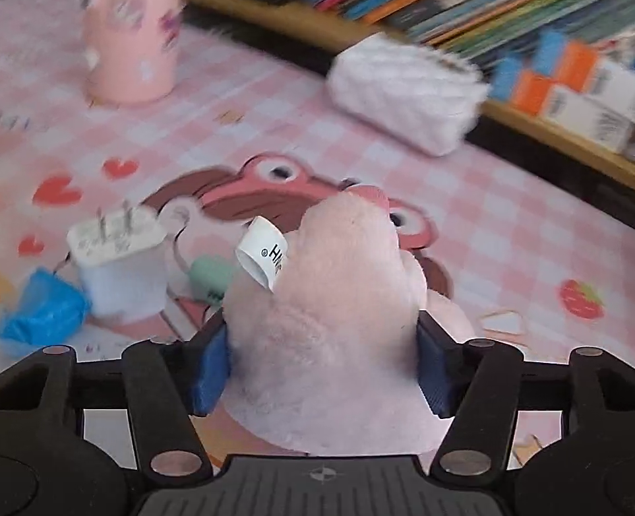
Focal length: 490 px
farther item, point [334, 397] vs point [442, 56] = point [442, 56]
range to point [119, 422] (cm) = 19
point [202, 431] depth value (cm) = 20
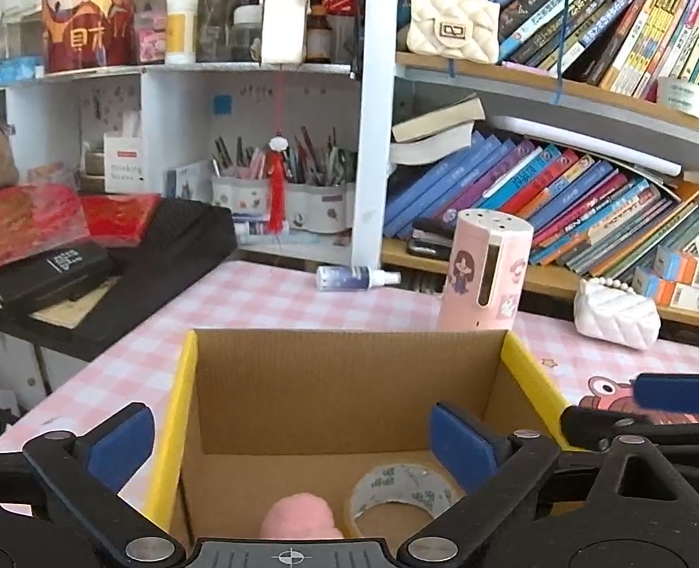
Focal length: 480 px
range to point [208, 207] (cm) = 75
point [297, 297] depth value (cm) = 64
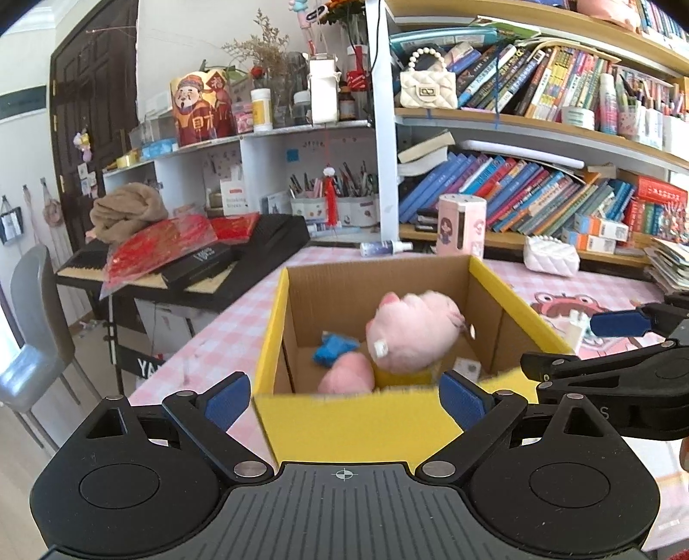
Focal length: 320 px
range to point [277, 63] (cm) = 70
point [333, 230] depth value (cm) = 87
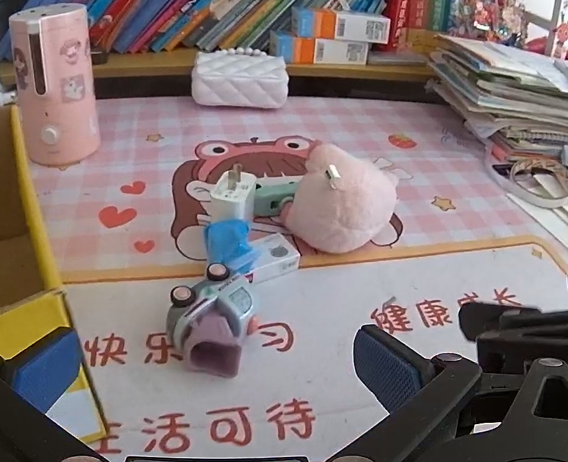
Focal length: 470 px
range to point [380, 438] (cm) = 7
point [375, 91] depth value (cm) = 70
